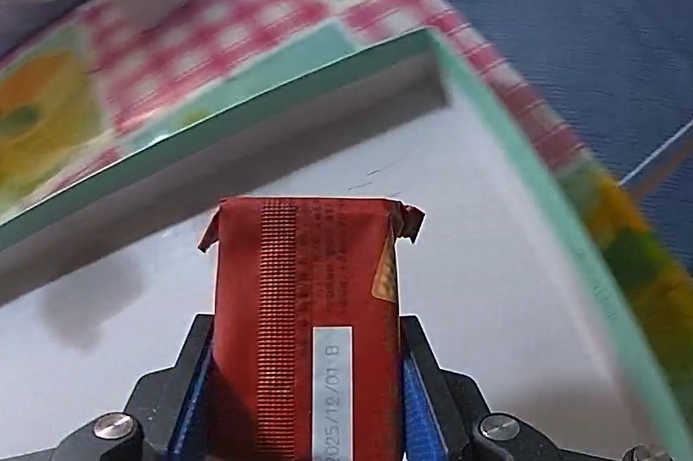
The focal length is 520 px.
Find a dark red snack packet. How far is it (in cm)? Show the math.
Location: (307, 410)
Endpoints: (213, 349), (400, 355)
Apparent size = √((400 − 213)² + (355 − 349)²) = 187 px
Real size ≈ 3.7 cm
Distance = focal length × real size ÷ apparent size = 520 × 3.7 ÷ 187 = 10.3 cm
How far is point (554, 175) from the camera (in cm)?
18.5
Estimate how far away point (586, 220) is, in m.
0.174
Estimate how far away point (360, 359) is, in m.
0.098
